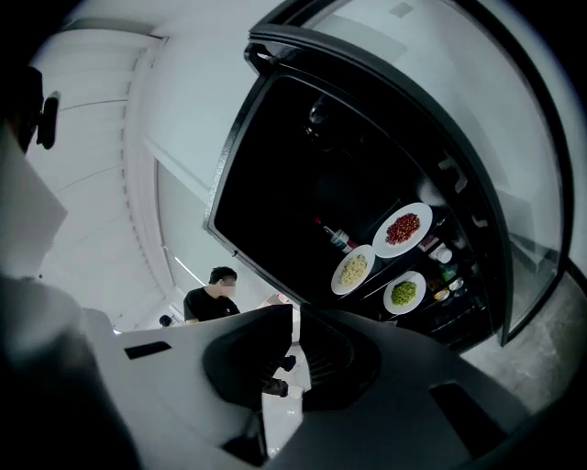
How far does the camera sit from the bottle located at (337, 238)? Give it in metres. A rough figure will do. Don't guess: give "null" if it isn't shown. 0.47 m.
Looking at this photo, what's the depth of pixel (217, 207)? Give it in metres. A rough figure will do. 0.26 m.
